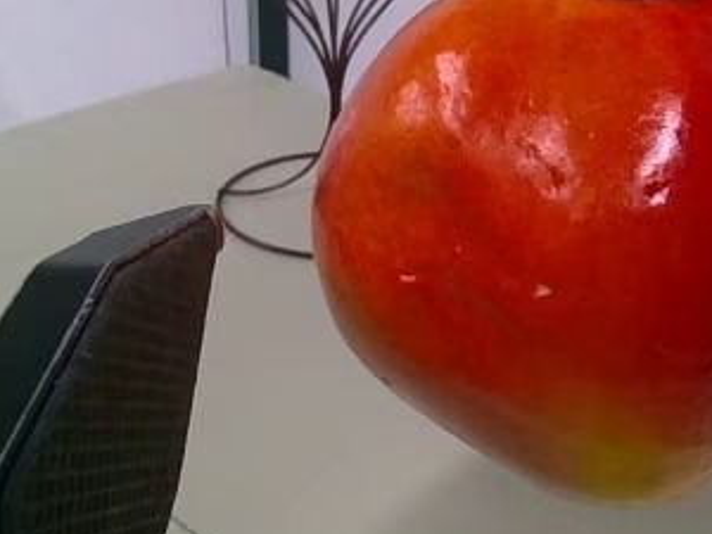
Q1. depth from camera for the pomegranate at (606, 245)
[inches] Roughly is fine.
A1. approx. 3 inches

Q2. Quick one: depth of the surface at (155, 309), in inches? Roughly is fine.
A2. approx. 3 inches

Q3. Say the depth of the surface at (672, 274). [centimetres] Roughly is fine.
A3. approx. 9 centimetres

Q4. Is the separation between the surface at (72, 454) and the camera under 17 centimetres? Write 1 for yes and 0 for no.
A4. 1

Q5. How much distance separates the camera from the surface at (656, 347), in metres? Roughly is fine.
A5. approx. 0.09 metres

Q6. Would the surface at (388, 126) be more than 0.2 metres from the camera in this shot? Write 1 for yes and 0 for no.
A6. 0

